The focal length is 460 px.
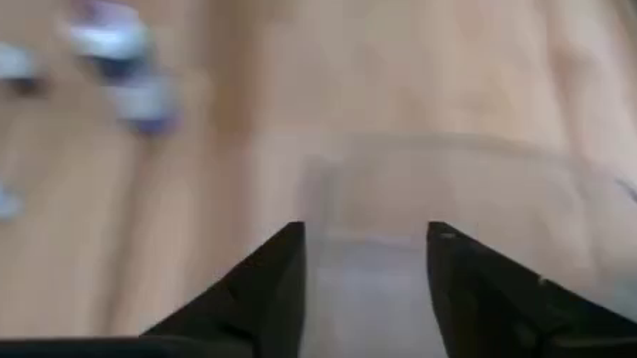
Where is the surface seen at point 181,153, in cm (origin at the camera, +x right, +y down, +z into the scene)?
(-9.3, -1.7, 31.3)

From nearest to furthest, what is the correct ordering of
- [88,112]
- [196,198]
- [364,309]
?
[364,309], [196,198], [88,112]

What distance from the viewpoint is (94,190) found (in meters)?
0.300

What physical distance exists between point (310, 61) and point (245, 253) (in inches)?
6.02

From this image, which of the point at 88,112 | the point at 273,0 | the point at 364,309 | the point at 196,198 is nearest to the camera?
the point at 364,309

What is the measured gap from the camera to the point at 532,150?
0.326m

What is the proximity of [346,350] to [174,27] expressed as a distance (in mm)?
265

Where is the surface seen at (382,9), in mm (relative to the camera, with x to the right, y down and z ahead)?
(53, -139, 370)

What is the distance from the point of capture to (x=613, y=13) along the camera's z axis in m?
0.381

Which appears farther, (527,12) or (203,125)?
(527,12)

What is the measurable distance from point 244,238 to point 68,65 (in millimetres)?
187

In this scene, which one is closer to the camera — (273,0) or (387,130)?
(387,130)

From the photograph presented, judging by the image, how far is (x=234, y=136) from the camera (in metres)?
0.319

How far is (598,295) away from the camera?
0.277 meters

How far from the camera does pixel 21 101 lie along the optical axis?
322mm

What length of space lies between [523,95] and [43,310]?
35.3 centimetres

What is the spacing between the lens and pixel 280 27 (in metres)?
0.358

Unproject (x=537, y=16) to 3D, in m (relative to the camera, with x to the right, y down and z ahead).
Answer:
(0.183, -0.136, 0.375)

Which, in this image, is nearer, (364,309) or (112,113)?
(364,309)

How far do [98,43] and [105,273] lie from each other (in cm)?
13.6

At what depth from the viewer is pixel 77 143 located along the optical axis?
0.312 m

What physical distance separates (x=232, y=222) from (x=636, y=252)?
0.266 meters

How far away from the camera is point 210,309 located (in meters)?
0.066
